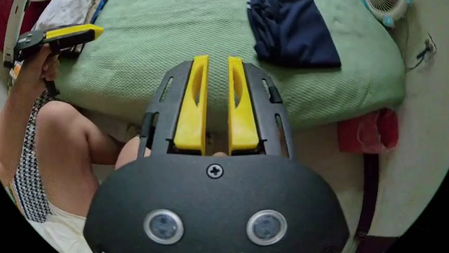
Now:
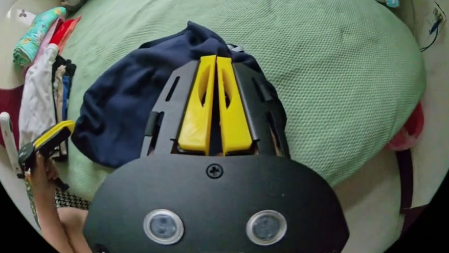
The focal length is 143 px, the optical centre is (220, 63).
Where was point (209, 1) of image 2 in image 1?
out of view
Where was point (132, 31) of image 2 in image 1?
out of view
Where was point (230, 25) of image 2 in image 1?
out of view
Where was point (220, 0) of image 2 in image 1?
out of view
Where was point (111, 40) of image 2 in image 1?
out of view
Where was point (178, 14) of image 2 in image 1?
out of view
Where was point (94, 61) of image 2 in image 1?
out of view
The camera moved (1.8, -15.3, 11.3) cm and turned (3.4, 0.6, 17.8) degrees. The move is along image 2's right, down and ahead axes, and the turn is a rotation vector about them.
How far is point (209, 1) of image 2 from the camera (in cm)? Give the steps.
Same point in image 1: out of view, so can't triangulate
Depth ≈ 41.5 cm
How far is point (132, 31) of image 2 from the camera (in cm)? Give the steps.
Same point in image 1: out of view, so can't triangulate
Depth ≈ 41.9 cm
